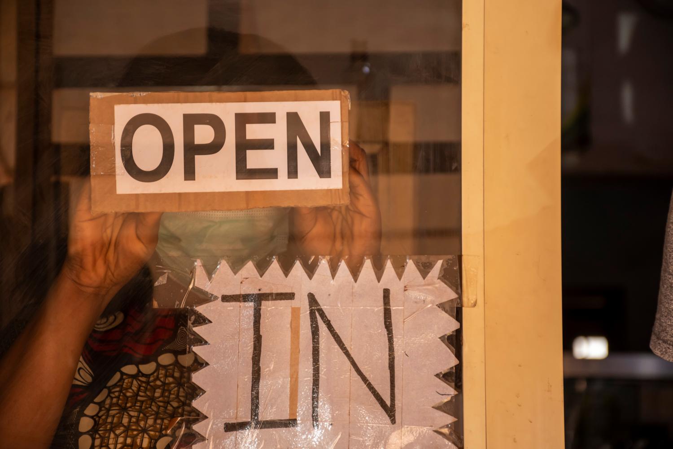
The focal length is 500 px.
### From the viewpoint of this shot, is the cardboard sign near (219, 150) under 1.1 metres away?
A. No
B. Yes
B

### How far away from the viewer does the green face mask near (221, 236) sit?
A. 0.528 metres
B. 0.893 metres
A

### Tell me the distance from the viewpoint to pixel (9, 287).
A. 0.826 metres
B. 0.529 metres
B

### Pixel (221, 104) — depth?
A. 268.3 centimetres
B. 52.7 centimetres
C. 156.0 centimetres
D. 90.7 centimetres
B

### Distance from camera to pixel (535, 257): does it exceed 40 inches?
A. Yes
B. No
B

